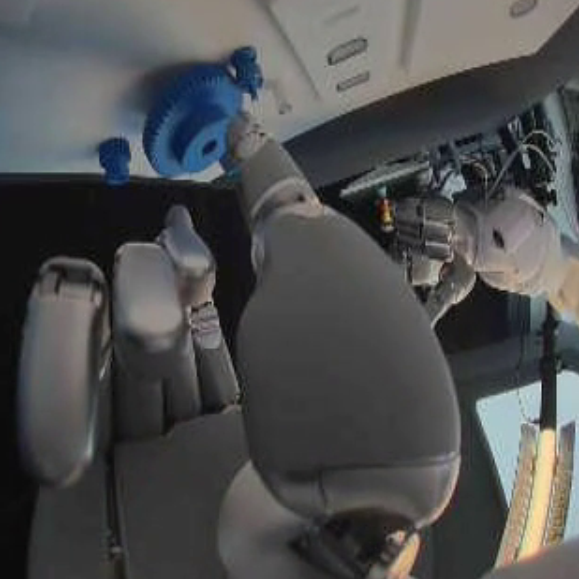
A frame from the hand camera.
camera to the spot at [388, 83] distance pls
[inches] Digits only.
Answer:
6.5
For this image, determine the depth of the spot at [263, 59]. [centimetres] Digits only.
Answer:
10.9
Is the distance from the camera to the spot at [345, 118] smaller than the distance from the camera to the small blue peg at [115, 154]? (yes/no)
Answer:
no
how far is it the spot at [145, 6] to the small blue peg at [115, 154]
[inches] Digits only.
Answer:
3.5
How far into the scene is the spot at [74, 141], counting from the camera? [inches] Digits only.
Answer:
3.8
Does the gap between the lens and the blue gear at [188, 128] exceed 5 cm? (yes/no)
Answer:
yes
